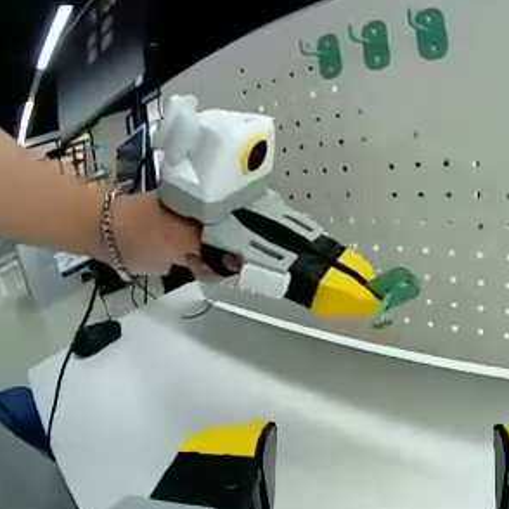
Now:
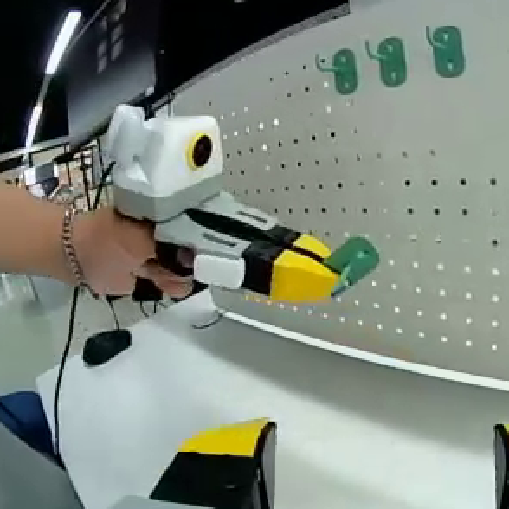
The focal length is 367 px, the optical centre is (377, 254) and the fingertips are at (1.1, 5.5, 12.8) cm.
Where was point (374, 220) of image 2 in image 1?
[359, 204]
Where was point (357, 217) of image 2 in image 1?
[341, 201]
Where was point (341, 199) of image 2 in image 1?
[326, 184]
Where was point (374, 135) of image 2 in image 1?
[359, 119]
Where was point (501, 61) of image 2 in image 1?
[484, 43]
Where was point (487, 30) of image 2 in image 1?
[470, 12]
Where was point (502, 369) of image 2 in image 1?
[489, 355]
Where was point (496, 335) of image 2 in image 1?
[482, 319]
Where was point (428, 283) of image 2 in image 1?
[413, 267]
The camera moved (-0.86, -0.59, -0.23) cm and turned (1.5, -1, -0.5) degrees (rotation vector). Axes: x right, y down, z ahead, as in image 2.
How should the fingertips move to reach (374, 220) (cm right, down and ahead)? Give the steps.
Same point in image 1: (359, 204)
Lens distortion: small
Without the rotation = (359, 204) rotated by (-1.5, 1, 0.5) degrees = (366, 214)
Shift in x = 366 − 374 = -8 px, too small to triangulate
Depth ≈ 35.5 cm
Right of the camera = (x − centre x) × depth / focal length = (374 − 377) × 35.5 / 367 = -0.3 cm
Down from the camera = (y − centre y) × depth / focal length = (220 − 254) × 35.5 / 367 = -3.3 cm
From the fingertips = (right, down, depth) − fingertips = (-0.3, -3.3, 35.5) − (1.1, 5.5, 12.8) = (-1.4, -8.8, 22.7) cm
Would the fingertips close on that exact spot? no
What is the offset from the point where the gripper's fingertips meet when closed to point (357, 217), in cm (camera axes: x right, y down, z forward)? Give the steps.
Same point in image 1: (341, 201)
Lens distortion: small
Without the rotation = (341, 201) rotated by (-1.5, 1, 0.5) degrees = (348, 211)
Shift in x = 348 − 357 = -9 px, too small to triangulate
Depth ≈ 36.5 cm
Right of the camera = (x − centre x) × depth / focal length = (357 − 377) × 36.5 / 367 = -2.0 cm
Down from the camera = (y − centre y) × depth / focal length = (217 − 254) × 36.5 / 367 = -3.7 cm
From the fingertips = (right, down, depth) − fingertips = (-2.0, -3.7, 36.5) − (1.1, 5.5, 12.8) = (-3.1, -9.2, 23.7) cm
Would the fingertips close on that exact spot? no
